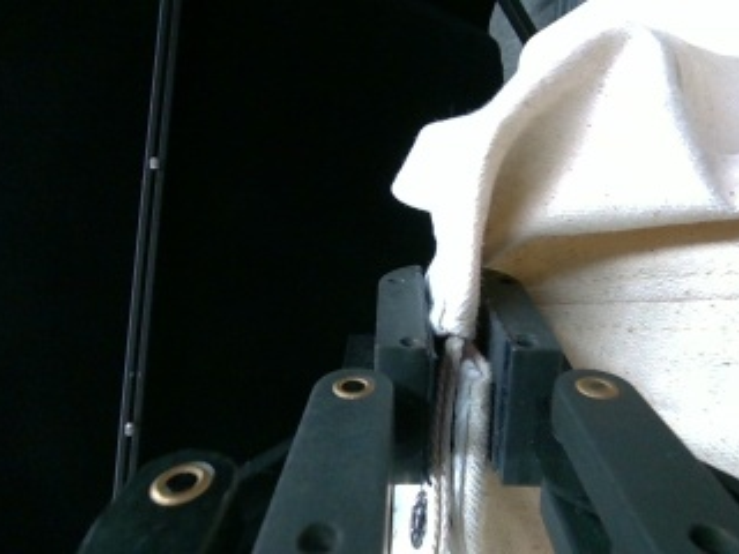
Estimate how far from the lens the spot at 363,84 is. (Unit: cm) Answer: 126cm
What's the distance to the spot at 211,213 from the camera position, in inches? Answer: 43in
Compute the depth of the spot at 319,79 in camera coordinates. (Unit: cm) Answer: 121cm
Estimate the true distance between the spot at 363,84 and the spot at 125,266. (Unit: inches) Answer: 27in
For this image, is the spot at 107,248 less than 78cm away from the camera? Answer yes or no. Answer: no
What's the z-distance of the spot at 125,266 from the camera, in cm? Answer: 104cm
